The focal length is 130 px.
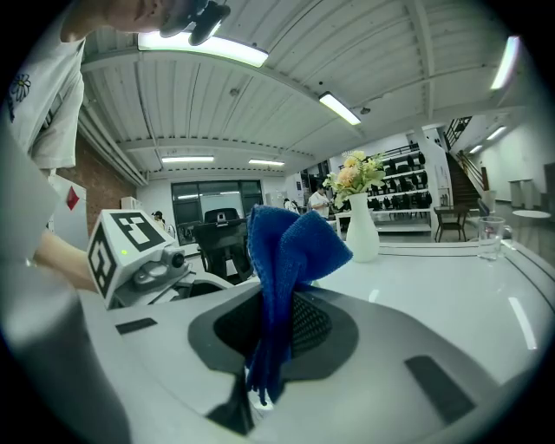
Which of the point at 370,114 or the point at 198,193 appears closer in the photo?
the point at 370,114

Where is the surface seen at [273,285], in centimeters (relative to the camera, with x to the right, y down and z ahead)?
(-0.4, 4.7, 8.6)

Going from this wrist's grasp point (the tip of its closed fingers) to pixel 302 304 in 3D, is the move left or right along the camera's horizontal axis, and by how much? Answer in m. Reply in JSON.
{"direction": "right", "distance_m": 0.022}

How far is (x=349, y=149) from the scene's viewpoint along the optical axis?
3.44 metres

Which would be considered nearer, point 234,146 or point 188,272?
point 188,272

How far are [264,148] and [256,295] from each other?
3.75m

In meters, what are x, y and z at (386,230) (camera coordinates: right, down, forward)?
(2.539, 0.253, 2.582)

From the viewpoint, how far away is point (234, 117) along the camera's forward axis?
1973mm

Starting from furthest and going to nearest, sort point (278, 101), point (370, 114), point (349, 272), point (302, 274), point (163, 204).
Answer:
point (163, 204) → point (370, 114) → point (278, 101) → point (349, 272) → point (302, 274)

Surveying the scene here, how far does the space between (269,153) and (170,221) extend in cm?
358.6

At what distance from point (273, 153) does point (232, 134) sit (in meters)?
1.27

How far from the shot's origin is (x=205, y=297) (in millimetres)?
65

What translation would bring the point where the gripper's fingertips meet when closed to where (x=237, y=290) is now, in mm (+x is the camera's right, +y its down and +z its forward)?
(-22, -4, -26)

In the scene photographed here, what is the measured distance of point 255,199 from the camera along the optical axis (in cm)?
461.0

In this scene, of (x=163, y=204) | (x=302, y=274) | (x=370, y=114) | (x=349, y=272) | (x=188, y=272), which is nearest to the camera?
(x=302, y=274)

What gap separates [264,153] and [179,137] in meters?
2.08

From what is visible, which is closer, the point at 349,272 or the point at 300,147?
the point at 349,272

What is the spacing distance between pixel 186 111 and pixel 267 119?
58.19 inches

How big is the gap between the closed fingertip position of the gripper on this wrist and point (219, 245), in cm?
110.6

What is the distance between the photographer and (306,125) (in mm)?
2534

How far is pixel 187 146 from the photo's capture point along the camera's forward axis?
2.20 meters

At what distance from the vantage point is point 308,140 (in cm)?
324.2

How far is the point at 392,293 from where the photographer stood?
185 millimetres

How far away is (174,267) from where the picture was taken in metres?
0.12

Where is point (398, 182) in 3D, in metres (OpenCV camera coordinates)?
(2.652, -0.825, 2.245)

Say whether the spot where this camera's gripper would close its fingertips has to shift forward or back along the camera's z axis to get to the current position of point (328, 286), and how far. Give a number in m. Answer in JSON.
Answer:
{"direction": "forward", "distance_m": 0.163}

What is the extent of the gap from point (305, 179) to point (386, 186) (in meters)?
2.72
